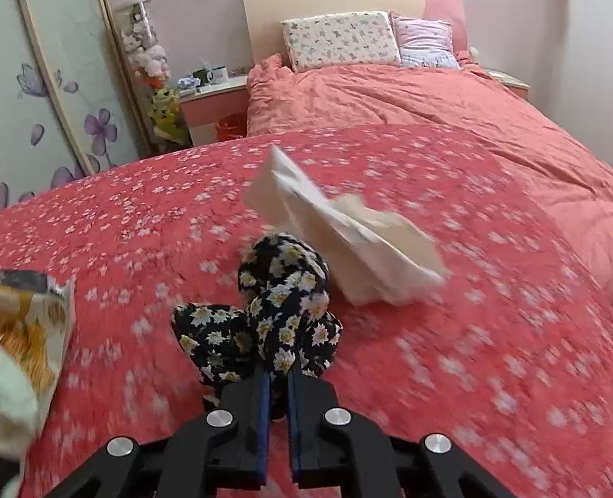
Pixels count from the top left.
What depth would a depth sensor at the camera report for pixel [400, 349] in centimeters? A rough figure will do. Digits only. 15
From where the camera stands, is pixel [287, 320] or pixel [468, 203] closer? pixel [287, 320]
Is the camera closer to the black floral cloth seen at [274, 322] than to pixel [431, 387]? yes
